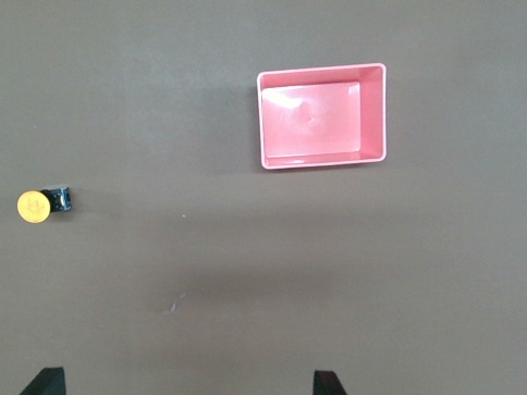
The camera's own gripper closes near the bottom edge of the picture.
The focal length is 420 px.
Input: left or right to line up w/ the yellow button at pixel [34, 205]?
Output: left
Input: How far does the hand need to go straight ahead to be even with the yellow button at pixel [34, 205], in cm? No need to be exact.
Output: 35
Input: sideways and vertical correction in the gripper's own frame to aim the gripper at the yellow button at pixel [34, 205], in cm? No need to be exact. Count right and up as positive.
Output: [-21, 5]
